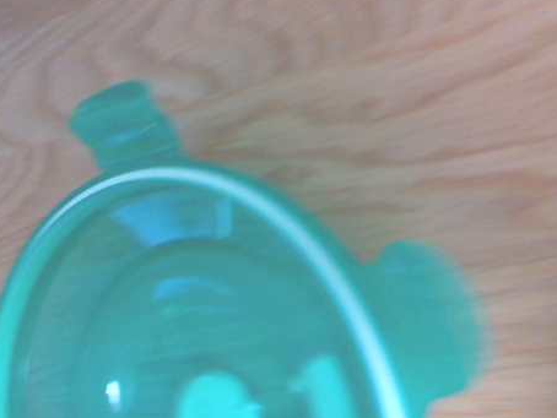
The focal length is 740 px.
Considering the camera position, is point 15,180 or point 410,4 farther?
point 15,180

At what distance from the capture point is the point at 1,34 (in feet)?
1.10

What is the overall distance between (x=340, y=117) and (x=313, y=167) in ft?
0.06

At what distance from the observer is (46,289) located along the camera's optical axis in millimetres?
285

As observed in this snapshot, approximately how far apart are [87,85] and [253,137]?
0.288 ft

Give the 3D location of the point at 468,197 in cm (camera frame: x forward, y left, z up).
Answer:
(21.1, -5.3, 0.3)

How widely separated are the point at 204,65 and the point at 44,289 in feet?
0.35

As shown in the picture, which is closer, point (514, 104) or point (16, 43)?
point (514, 104)

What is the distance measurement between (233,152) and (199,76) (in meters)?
0.03

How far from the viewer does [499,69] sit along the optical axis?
210mm

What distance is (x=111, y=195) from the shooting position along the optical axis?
0.26 meters

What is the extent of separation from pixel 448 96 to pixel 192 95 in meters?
0.10

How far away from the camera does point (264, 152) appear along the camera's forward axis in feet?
0.82

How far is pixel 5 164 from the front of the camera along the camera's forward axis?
0.32 metres

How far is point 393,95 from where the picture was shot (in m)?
0.23

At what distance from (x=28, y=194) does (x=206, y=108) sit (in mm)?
99

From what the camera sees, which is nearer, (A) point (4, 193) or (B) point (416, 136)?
(B) point (416, 136)

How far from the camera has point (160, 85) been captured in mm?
278

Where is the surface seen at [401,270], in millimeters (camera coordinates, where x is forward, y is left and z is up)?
(219, -36, -18)

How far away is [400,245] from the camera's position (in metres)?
0.22

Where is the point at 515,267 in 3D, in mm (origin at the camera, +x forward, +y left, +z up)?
(202, -63, -16)
